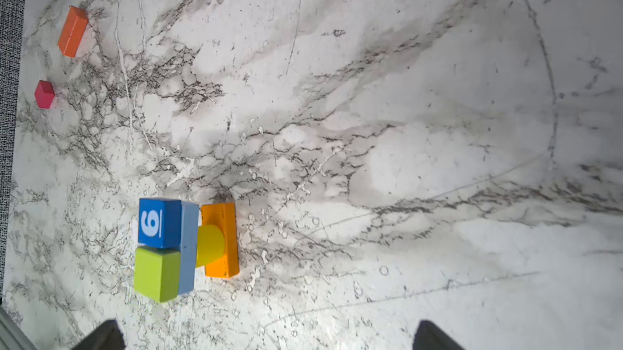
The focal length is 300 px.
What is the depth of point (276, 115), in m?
0.240
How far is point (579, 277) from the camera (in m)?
0.141
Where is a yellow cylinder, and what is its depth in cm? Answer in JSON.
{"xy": [211, 240], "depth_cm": 23.7}
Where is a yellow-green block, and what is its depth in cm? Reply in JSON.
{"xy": [158, 263], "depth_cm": 19.9}
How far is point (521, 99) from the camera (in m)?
0.155
